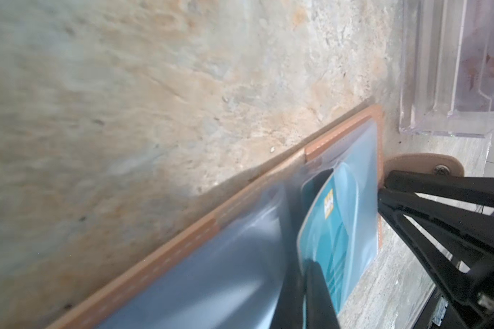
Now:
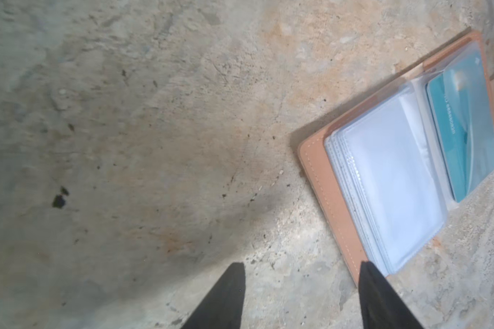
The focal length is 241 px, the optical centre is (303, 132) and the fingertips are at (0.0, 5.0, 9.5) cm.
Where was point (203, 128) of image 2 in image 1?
out of view
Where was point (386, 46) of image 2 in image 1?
[234, 154]
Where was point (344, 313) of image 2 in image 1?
out of view
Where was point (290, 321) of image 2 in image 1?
out of view
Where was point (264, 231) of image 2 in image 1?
out of view
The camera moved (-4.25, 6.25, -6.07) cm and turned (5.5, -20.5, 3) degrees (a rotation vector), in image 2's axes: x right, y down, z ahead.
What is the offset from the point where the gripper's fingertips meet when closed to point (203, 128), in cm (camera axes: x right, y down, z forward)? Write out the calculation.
In image 1: out of view, so can't triangulate
Depth by eye: about 10.5 cm
Right of the camera = (x - centre x) * depth / focal length = (203 - 303) * 10.5 / 241 = -4.4 cm
Down from the camera = (y - centre y) * depth / focal length = (128 - 132) * 10.5 / 241 = -0.2 cm
From the fingertips = (right, down, depth) - fingertips = (-4.4, -0.2, 10.5) - (0.0, 5.0, 9.5) = (-4.4, -5.2, 1.0) cm
If I closed now, would that point be between the fingertips? no
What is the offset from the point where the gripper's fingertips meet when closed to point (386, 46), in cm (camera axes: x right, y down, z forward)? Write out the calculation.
In image 1: (234, 154)
Lens distortion: small
With the camera's turn undone = (234, 154) rotated by (-5.5, 20.5, -3) degrees = (324, 178)
Parallax in y = 178 - 46 = 132 px
Pixels from centre = 178 - 132 = 46 px
Depth = (focal length * move down - pixels from centre * move ahead) / parallax = (241 * 6.25 - 46 * (-6.07)) / 132 = (1506.25 - (-279.22)) / 132 = 1785.47 / 132 = 13.5 cm
Right of the camera: about 4.7 cm
Down from the camera: about -4.6 cm
From the fingertips = (right, down, depth) - fingertips = (4.7, -4.6, 13.5) - (0.0, 5.0, 9.5) = (4.7, -9.6, 4.0) cm
If I closed now, would that point be between the fingertips? no
